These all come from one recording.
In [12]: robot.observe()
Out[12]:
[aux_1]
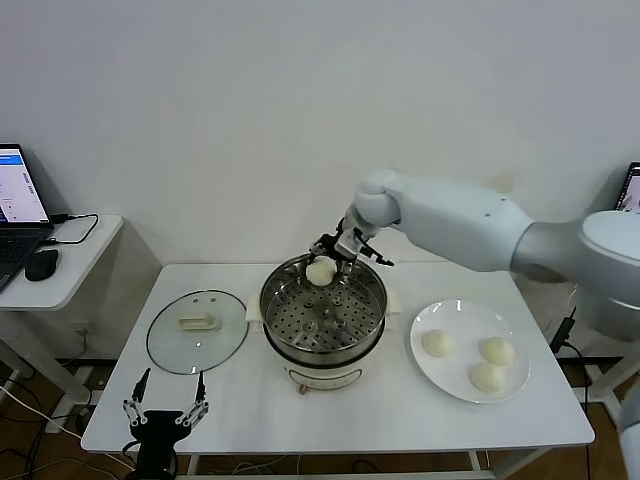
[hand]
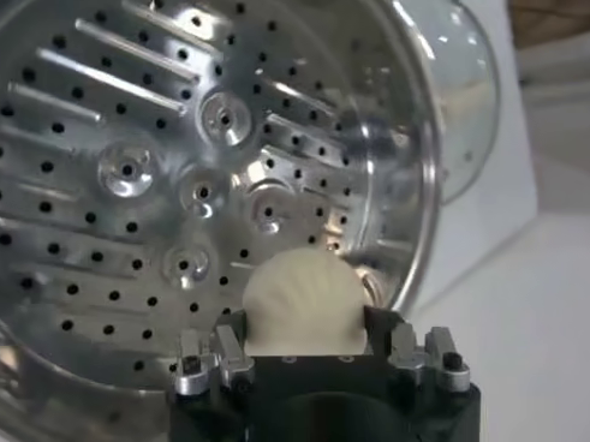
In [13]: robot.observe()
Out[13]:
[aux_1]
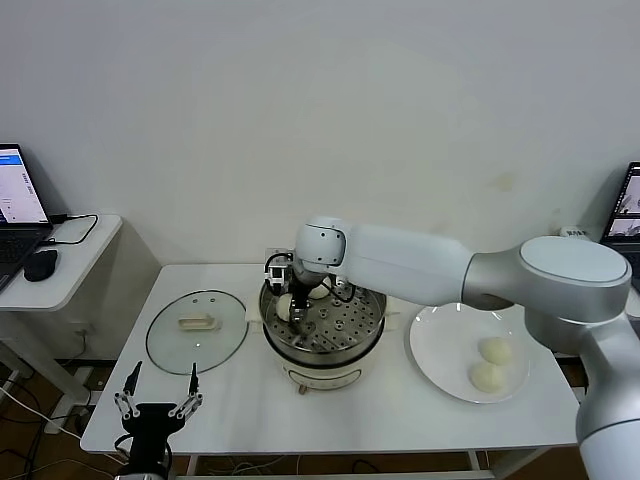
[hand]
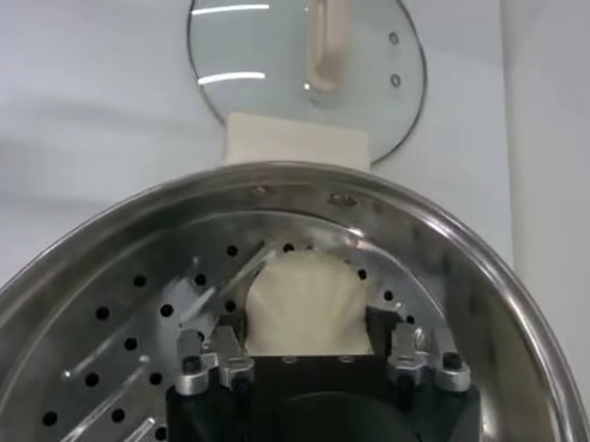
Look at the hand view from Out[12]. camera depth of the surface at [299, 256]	235mm
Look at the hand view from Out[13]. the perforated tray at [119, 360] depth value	207mm
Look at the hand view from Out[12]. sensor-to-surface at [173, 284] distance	272mm
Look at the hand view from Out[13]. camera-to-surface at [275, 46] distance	445mm
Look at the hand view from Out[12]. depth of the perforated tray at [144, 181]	252mm
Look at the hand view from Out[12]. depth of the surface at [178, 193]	264mm
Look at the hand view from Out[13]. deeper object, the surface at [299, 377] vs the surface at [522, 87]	the surface at [522, 87]
